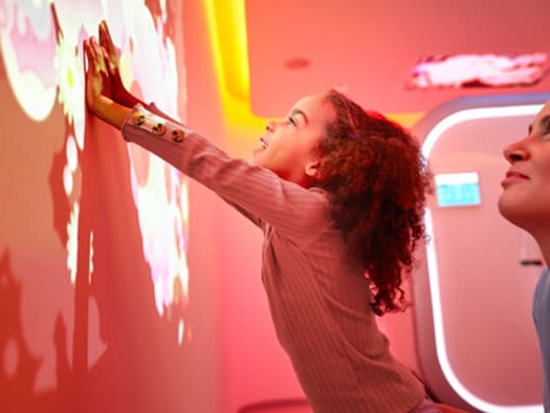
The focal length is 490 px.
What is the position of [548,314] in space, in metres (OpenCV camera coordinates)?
(0.63, 0.25, 1.16)

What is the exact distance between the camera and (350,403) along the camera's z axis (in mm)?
1039

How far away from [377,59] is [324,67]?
0.96 feet

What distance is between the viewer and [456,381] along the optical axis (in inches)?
131

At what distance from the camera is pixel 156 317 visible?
3.78ft

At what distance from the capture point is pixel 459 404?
329cm

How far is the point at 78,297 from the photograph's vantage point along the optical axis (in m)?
0.65

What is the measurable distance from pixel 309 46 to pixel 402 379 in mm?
1872

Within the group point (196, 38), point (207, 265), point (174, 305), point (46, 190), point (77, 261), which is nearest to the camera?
point (46, 190)

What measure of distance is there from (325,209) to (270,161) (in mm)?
229

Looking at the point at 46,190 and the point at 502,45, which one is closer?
the point at 46,190

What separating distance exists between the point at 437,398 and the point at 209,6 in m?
2.85

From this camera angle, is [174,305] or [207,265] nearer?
[174,305]

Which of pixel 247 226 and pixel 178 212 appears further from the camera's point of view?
pixel 247 226

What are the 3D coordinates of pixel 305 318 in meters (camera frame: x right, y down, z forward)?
(0.06, 0.24, 1.05)

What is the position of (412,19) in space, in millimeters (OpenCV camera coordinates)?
(643, -877, 2337)

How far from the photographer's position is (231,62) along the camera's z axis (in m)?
3.44

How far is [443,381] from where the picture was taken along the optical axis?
330 cm

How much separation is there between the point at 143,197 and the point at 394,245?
1.99ft

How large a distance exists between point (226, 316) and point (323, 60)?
1.99 meters

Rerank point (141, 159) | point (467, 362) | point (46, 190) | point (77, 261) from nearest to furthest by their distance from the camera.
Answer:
1. point (46, 190)
2. point (77, 261)
3. point (141, 159)
4. point (467, 362)

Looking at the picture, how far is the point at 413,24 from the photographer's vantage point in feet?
7.82

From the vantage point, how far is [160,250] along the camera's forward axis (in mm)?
1263
